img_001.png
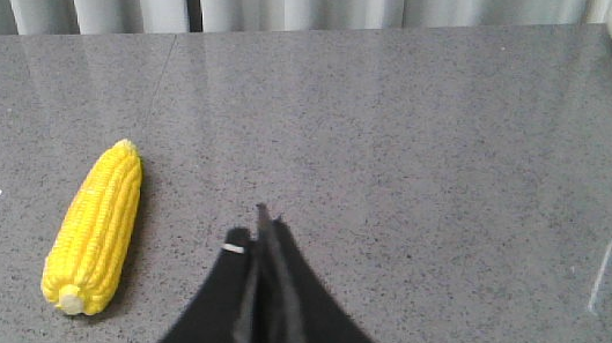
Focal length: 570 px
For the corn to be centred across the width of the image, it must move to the right.
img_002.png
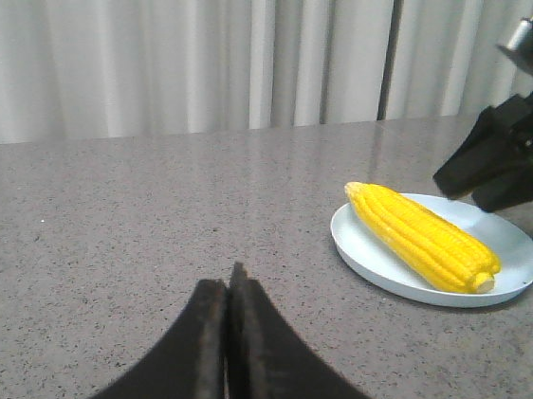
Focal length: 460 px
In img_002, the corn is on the right.
